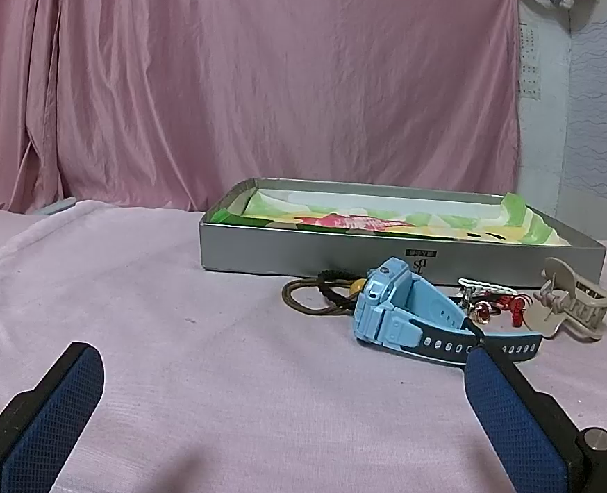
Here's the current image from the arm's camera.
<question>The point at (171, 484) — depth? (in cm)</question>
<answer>12.7</answer>
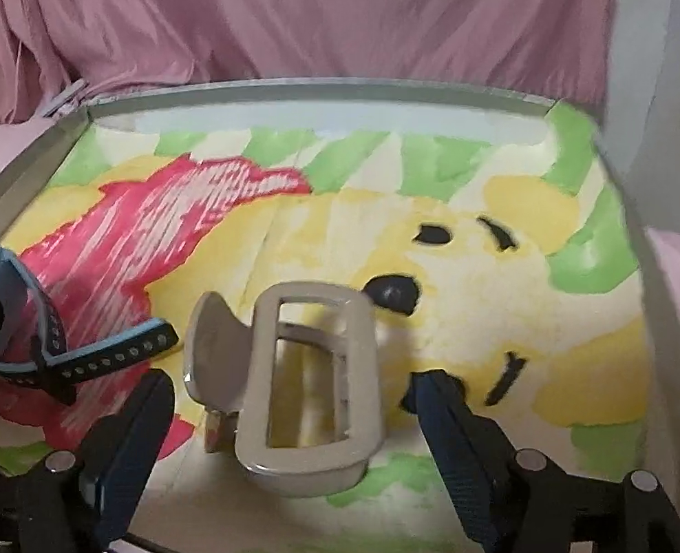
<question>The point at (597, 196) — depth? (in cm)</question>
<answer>17.8</answer>
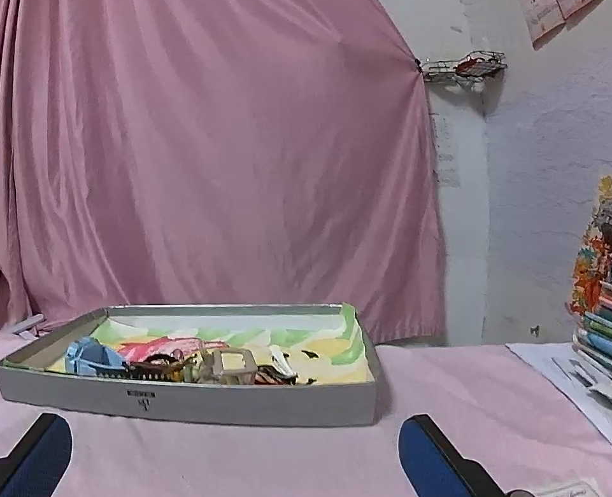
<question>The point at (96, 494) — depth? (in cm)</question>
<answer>17.3</answer>
